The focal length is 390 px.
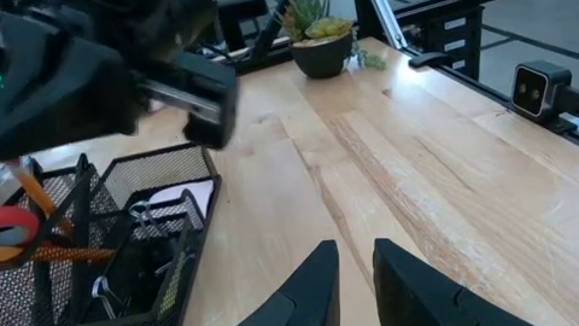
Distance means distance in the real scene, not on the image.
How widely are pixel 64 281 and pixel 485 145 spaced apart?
37.4 centimetres

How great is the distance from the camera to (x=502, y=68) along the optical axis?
2592mm

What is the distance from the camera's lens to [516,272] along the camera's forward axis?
24.6 cm

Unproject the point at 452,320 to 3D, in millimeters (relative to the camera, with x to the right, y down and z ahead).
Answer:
(26, 25, 59)

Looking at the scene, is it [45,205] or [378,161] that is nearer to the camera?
[45,205]

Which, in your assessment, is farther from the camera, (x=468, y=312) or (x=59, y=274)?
(x=59, y=274)

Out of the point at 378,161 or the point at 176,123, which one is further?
the point at 176,123

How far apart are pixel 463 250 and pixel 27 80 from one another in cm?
28.9

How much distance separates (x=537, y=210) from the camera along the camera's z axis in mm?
286

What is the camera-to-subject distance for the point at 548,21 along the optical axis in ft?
10.185

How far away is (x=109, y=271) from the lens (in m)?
0.285

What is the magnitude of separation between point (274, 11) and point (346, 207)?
49.0cm

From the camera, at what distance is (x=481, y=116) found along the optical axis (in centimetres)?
41.9

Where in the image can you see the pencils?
(41, 198)

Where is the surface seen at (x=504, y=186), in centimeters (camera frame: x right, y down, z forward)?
(18.2, 2.0, 31.8)

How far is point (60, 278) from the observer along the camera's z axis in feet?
0.869

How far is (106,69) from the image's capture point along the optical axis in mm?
225

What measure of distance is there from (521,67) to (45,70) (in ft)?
1.313
